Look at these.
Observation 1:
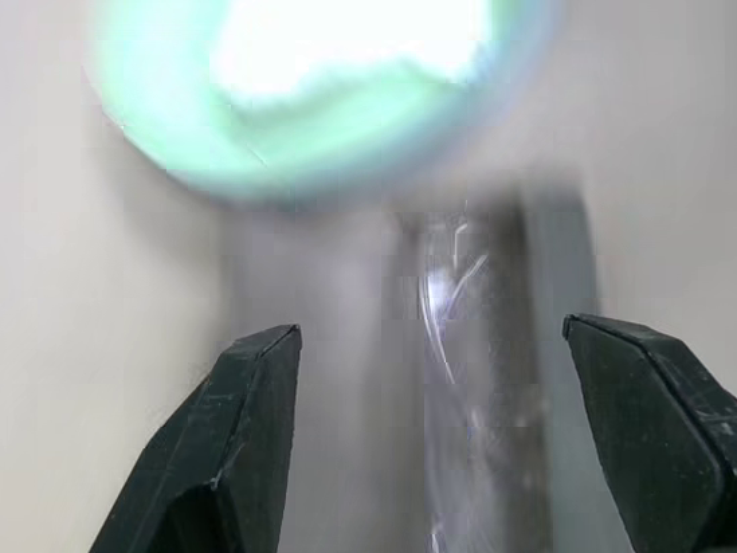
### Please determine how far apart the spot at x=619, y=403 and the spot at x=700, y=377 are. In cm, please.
1.5 cm

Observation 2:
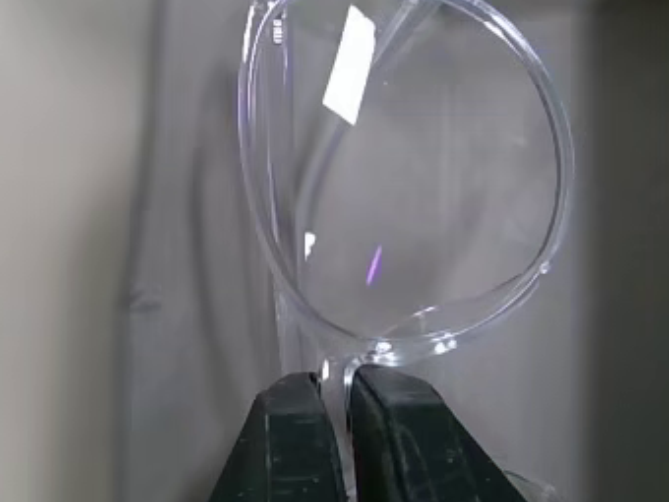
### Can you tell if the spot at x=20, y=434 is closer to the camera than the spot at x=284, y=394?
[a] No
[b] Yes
a

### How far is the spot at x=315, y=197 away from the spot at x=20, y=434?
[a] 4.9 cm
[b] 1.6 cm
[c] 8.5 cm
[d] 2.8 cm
c

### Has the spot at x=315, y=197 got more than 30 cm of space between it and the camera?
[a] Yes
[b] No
b

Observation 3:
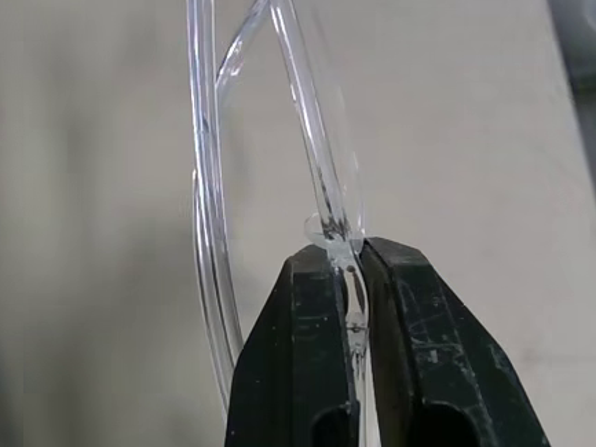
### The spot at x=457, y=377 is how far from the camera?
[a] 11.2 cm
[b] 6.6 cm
b

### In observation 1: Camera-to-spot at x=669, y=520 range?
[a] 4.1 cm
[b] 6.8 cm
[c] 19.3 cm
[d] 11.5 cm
b

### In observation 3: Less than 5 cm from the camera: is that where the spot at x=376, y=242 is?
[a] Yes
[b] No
b

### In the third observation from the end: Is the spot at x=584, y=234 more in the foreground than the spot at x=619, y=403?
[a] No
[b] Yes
a

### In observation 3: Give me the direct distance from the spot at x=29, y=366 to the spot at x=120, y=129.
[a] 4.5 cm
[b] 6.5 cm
b

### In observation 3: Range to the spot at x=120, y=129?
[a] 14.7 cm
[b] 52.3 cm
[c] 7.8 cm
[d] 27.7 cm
a

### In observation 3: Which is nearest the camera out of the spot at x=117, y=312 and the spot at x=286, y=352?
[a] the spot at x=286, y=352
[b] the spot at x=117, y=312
a

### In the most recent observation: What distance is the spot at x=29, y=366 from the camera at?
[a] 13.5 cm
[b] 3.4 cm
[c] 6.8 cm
a

